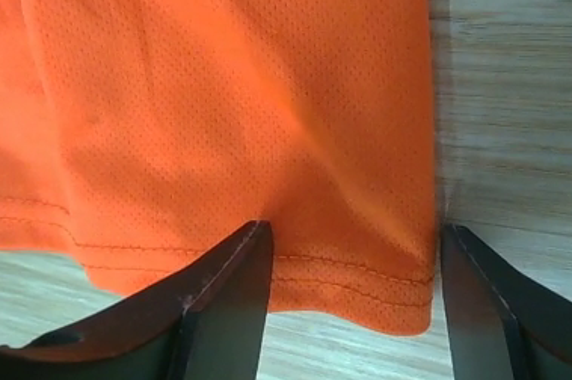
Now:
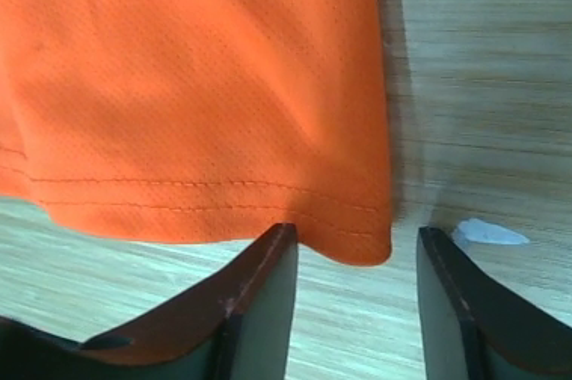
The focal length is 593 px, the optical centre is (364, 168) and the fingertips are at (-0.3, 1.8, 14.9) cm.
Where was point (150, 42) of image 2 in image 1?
[204, 120]
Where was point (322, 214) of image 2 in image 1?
[363, 287]
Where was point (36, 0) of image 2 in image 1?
[97, 78]
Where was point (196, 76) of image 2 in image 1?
[247, 153]
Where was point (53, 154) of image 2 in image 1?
[99, 221]
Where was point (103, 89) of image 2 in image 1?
[154, 162]
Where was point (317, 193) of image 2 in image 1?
[364, 268]
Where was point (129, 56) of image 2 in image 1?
[182, 132]
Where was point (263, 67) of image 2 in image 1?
[314, 147]
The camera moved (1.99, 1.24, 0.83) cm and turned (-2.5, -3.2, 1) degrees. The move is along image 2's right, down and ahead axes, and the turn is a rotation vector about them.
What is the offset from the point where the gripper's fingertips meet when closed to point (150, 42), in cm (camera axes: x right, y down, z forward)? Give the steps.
Same point in image 1: (204, 120)
Lens distortion: small
With the camera's turn undone = (204, 120) rotated by (2.5, 3.2, -1) degrees = (237, 97)
Parallax in x = 237 - 150 = 87 px
Pixels from centre = 237 - 364 = -127 px
Depth = (focal length * move right - pixels from centre * move ahead) / parallax = (593 * 1.99 - (-127) * 0.83) / 87 = (1180.07 - (-105.41)) / 87 = 1285.48 / 87 = 14.8 cm
Right of the camera = (x - centre x) * depth / focal length = (150 - 364) * 14.8 / 593 = -5.3 cm
Down from the camera = (y - centre y) * depth / focal length = (42 - 168) * 14.8 / 593 = -3.1 cm
From the fingertips = (right, down, depth) - fingertips = (-5.3, -3.1, 14.8) - (-0.3, 1.8, 14.9) = (-5.0, -4.9, -0.1) cm
Would closing now pinch that exact spot? no
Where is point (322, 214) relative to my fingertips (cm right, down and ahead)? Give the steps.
Same point in image 1: (363, 287)
Lens distortion: small
With the camera's turn undone = (363, 287) rotated by (2.5, 3.2, -1) degrees = (398, 260)
Parallax in x = 398 - 322 = 76 px
Pixels from centre = 398 - 364 = 34 px
Depth = (focal length * move right - pixels from centre * move ahead) / parallax = (593 * 1.99 - 34 * 0.83) / 76 = (1180.07 - 28.22) / 76 = 1151.85 / 76 = 15.2 cm
Right of the camera = (x - centre x) * depth / focal length = (322 - 364) * 15.2 / 593 = -1.1 cm
Down from the camera = (y - centre y) * depth / focal length = (214 - 168) * 15.2 / 593 = 1.2 cm
From the fingertips = (right, down, depth) - fingertips = (-1.1, 1.2, 15.2) - (-0.3, 1.8, 14.9) = (-0.8, -0.6, 0.3) cm
Would closing now pinch that exact spot? maybe
